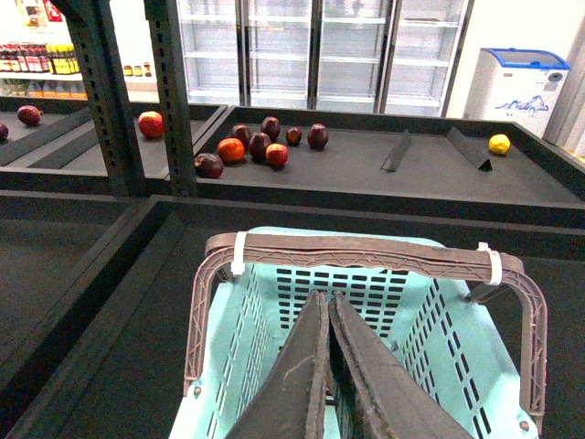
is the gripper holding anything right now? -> No, the dark gripper doesn't appear to be holding anything.
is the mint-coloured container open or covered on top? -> open on top
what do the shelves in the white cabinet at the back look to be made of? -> white-coated metal or plastic
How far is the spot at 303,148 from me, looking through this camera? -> 1375 mm.
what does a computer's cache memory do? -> It keeps frequently used data close to the processor so it can be fetched faster.
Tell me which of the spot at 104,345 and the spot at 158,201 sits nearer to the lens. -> The spot at 104,345.
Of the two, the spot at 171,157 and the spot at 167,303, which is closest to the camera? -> The spot at 167,303.
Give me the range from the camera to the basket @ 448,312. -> 436 mm.
